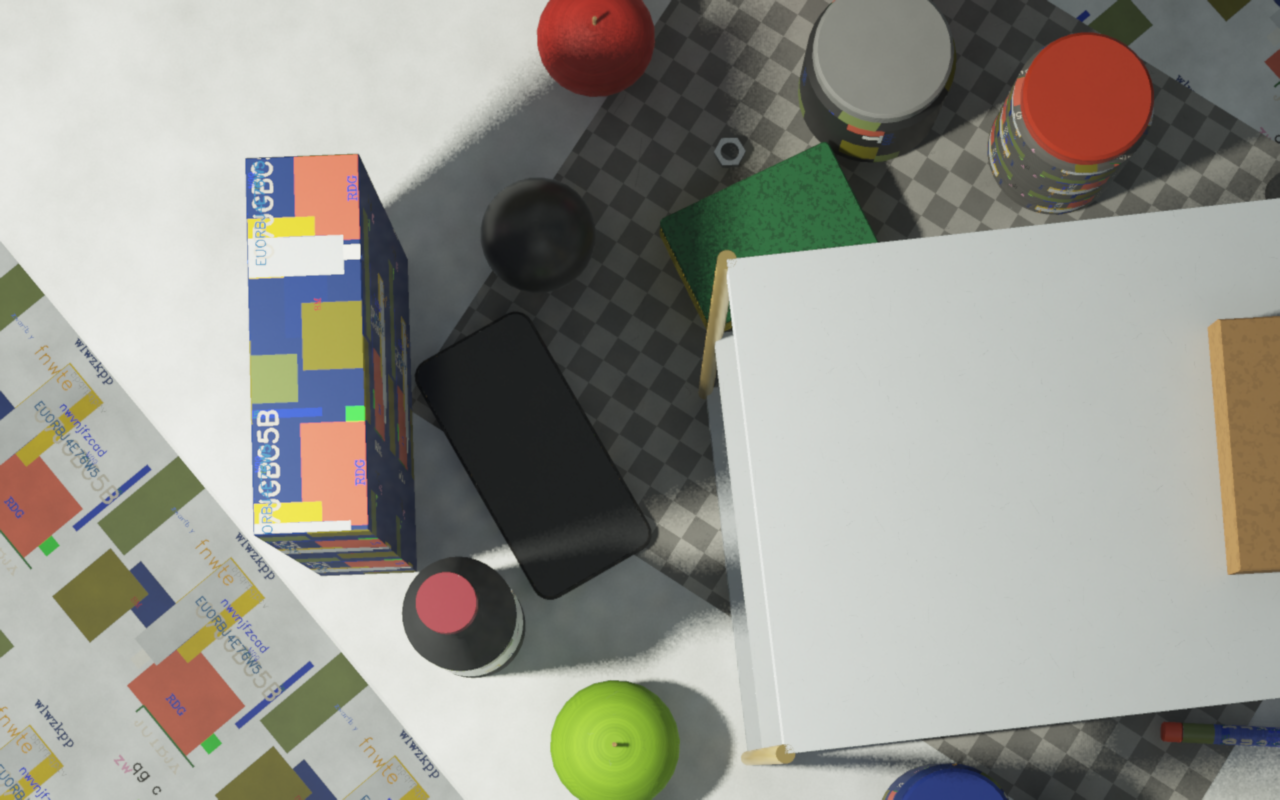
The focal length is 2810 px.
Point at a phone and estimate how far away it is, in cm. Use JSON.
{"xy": [533, 455], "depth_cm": 162.7}
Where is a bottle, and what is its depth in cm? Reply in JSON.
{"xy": [463, 617], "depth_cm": 139.2}
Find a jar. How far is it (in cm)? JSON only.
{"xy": [1070, 123], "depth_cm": 151.6}
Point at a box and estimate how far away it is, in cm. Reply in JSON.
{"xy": [329, 368], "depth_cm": 135.3}
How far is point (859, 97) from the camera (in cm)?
155.4
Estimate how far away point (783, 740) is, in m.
1.190
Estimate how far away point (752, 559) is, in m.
1.403
